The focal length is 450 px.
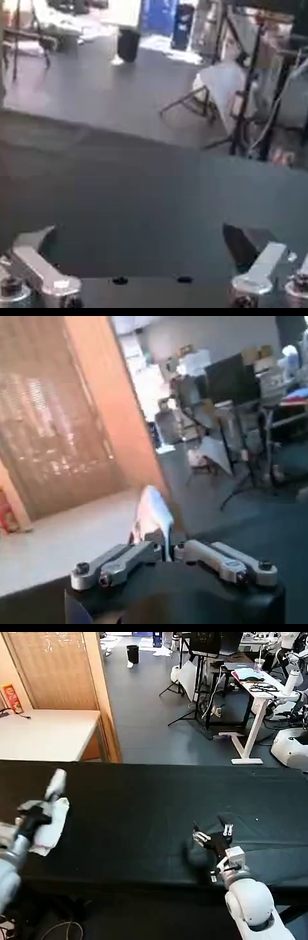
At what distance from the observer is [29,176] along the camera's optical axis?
0.467 metres

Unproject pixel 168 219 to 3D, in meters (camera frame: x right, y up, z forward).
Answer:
(0.012, -0.063, 0.438)

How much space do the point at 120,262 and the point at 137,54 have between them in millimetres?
5373

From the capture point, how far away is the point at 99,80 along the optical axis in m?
4.282

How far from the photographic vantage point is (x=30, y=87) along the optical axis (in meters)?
3.657

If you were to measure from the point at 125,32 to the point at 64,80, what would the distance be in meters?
1.506

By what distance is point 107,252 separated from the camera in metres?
0.371

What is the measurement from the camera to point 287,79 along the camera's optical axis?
7.086ft

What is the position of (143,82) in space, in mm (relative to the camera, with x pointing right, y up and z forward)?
(-111, 709, 4445)

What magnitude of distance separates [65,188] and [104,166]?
0.075 meters

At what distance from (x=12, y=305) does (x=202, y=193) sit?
0.385 m

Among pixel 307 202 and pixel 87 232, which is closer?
pixel 87 232

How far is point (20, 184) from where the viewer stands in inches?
17.68

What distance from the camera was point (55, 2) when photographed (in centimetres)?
614.3

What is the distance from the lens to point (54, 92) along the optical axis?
3650mm

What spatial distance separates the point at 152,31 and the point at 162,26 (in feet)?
0.599

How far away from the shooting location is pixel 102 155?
547 mm

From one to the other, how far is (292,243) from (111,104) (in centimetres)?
321.2

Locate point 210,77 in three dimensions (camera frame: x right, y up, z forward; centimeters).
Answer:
(39.6, 55.2, 323.9)
